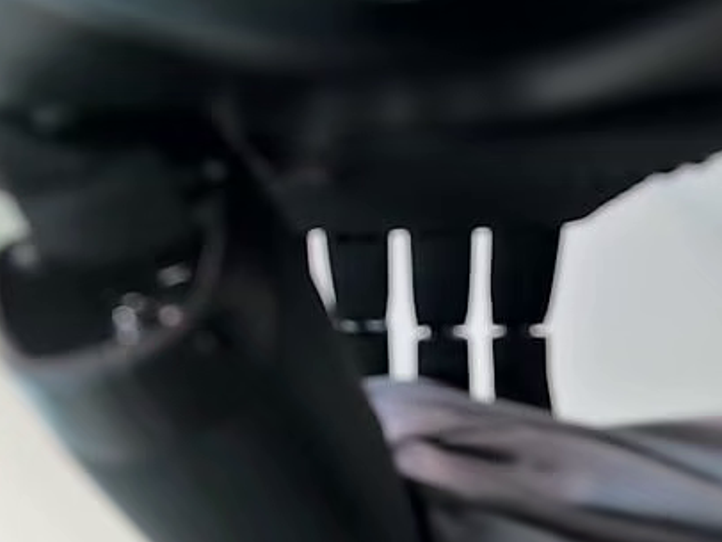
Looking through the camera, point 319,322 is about 7 centimetres away.
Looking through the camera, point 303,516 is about 7 centimetres away.
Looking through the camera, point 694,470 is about 9 centimetres away.
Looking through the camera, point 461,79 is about 7 centimetres away.
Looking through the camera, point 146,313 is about 7 centimetres away.
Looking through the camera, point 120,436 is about 7 centimetres away.
